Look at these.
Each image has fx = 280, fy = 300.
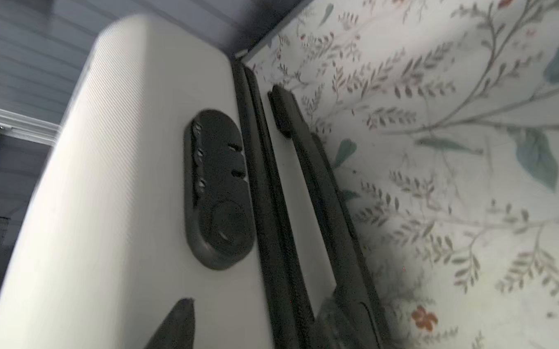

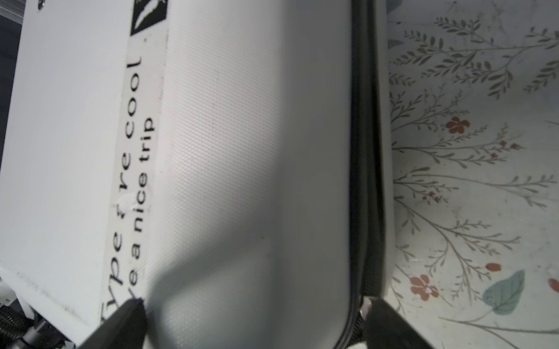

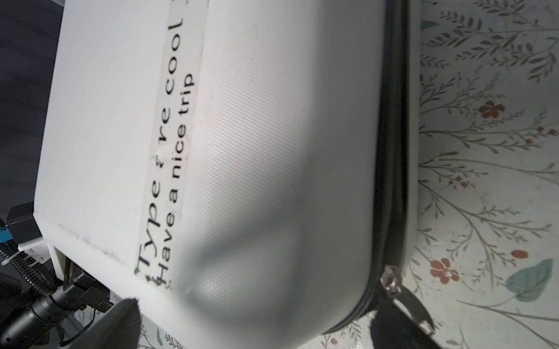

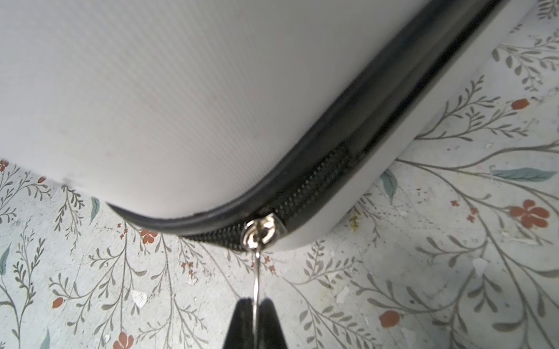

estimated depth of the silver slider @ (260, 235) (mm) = 102
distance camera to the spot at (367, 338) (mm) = 162
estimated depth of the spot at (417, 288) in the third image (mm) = 247
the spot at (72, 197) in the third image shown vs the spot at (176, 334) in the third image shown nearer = spot at (176, 334) in the third image shown
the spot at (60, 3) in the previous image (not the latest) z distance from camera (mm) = 624
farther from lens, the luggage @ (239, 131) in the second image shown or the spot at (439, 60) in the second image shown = spot at (439, 60) in the second image shown
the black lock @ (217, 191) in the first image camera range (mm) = 135
